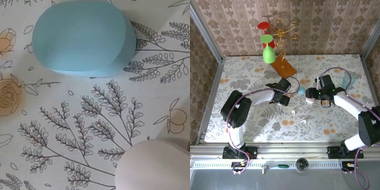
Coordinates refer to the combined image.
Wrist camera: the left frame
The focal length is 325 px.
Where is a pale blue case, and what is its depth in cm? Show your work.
Pixel: (84, 37)
Endpoints: (31, 38), (135, 38)
Apparent size = 135 − 31 = 104 px
Actual size ≈ 6.0 cm
Distance = focal length × actual size ÷ apparent size = 325 × 6.0 ÷ 104 = 18.8 cm
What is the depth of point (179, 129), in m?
0.175
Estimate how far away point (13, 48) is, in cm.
22.6
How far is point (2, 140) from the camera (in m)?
0.224
